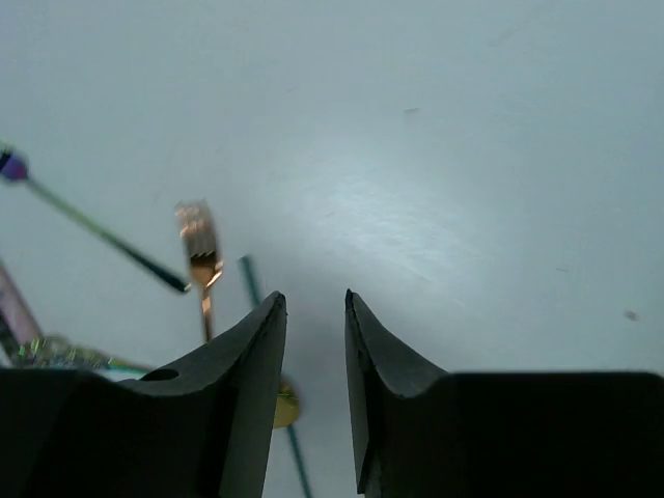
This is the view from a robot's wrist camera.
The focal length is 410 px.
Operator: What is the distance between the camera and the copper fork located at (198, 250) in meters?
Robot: 0.293
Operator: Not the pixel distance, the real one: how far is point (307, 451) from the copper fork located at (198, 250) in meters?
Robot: 0.164
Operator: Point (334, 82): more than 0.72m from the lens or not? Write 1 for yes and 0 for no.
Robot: 0
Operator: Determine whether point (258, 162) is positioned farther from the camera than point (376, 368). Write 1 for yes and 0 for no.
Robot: 1
